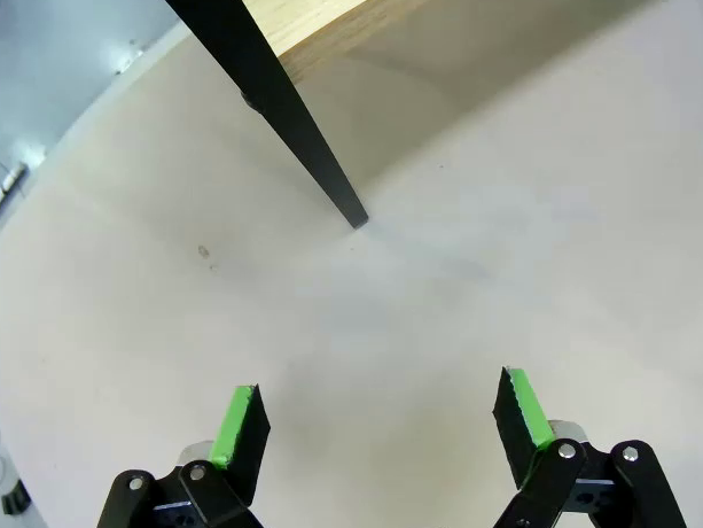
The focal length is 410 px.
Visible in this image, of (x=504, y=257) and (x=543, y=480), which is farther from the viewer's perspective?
(x=504, y=257)

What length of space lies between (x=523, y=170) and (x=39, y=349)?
1.231 feet

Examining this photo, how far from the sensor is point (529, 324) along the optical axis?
22.0cm

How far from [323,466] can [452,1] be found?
31.5 cm

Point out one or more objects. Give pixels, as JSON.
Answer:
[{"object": "shelf leg", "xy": [293, 122]}]

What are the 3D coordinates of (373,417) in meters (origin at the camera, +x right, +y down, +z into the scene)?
(0.012, 0.088, 0.226)

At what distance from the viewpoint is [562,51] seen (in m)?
0.232

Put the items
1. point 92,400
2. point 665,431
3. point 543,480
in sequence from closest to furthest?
point 543,480, point 665,431, point 92,400

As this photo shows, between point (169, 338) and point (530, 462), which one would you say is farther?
point (169, 338)

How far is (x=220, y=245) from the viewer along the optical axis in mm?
248

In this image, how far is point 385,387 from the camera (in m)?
0.227

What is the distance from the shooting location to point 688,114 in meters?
0.215

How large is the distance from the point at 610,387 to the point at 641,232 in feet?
0.321

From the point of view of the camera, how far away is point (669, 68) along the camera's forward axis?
220 millimetres

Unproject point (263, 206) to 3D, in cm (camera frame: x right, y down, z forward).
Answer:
(-5.4, -3.5, 24.7)

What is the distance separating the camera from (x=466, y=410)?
0.220 meters

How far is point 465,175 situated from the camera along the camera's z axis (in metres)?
0.233

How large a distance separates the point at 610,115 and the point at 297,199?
0.693ft
